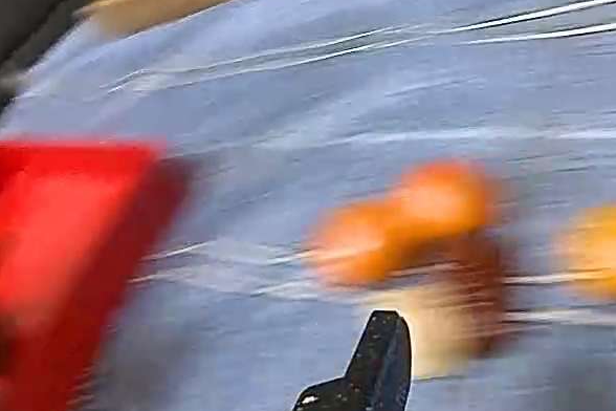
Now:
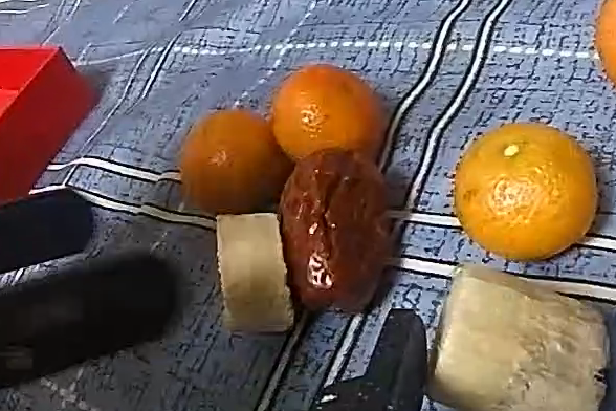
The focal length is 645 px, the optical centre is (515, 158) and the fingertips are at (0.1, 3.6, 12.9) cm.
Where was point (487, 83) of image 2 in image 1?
[555, 165]
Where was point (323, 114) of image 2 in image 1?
[447, 200]
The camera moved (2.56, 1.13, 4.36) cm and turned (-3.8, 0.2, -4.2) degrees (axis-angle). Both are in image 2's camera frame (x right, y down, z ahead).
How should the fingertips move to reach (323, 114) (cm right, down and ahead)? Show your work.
In image 1: (447, 200)
Lens distortion: small
Without the rotation = (447, 200) rotated by (3.8, -0.2, 4.2) degrees = (444, 152)
Disparity in x = 444 - 323 = 121 px
Pixels from centre = 444 - 515 = -71 px
Depth = (focal length × move right - pixels from centre × move ahead) / disparity = (645 × 2.56 - (-71) × 4.36) / 121 = (1651.2 - (-309.56)) / 121 = 1960.76 / 121 = 16.2 cm
Right of the camera ≈ -5.0 cm
Down from the camera ≈ -1.1 cm
From the fingertips = (right, down, depth) - fingertips = (-5.0, -1.1, 16.2) - (0.1, 3.6, 12.9) = (-5.1, -4.7, 3.3) cm
Would the fingertips close on that exact spot? no
